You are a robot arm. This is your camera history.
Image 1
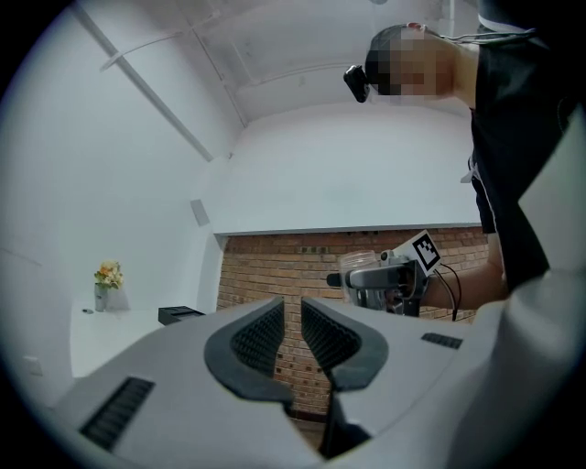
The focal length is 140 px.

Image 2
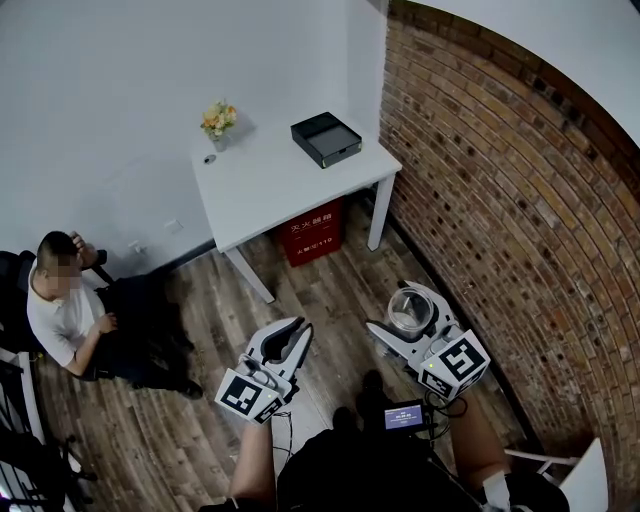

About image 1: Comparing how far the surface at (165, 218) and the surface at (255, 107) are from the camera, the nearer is the surface at (165, 218).
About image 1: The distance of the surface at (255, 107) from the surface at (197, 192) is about 140.5 cm.
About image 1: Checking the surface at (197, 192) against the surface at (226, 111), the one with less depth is the surface at (197, 192).
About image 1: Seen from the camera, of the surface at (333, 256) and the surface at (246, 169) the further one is the surface at (246, 169).
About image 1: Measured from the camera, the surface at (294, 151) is 113.3 cm away.
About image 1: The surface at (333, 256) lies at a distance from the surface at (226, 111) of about 197.4 cm.
